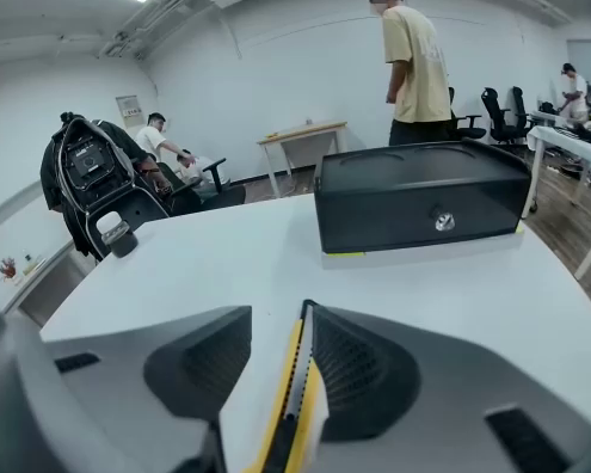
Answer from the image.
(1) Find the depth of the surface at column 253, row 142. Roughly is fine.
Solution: About 266 cm.
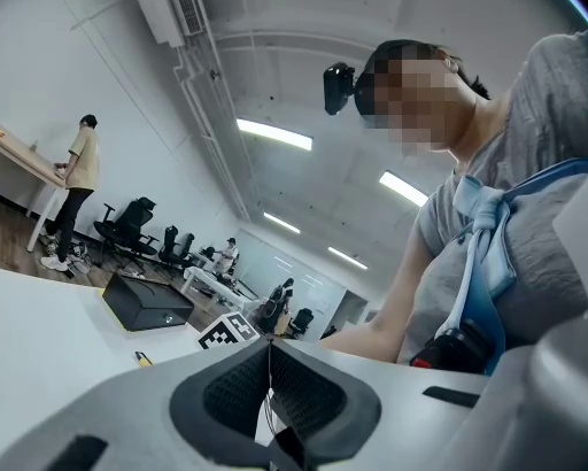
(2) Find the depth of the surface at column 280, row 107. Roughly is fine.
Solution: About 265 cm.
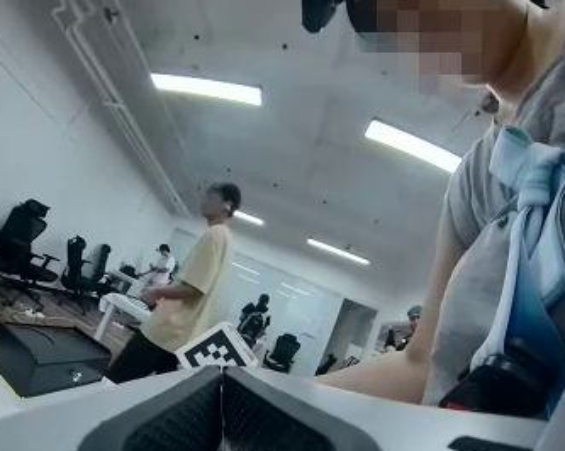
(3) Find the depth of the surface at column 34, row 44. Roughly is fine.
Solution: About 164 cm.
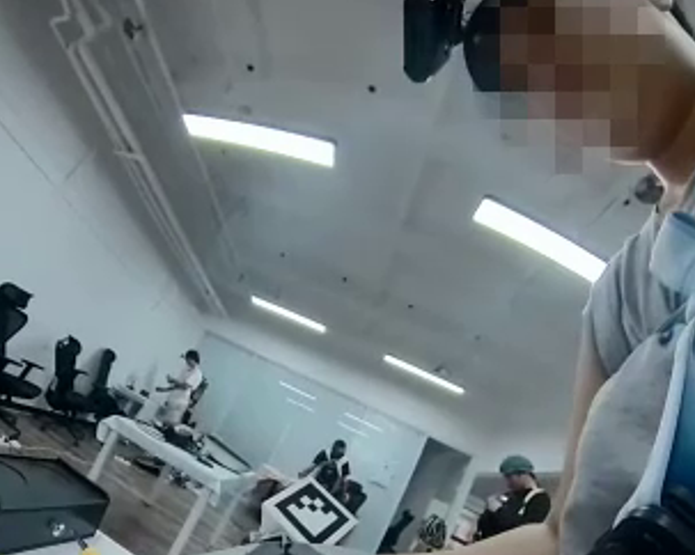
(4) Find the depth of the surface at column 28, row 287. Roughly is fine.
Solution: About 247 cm.
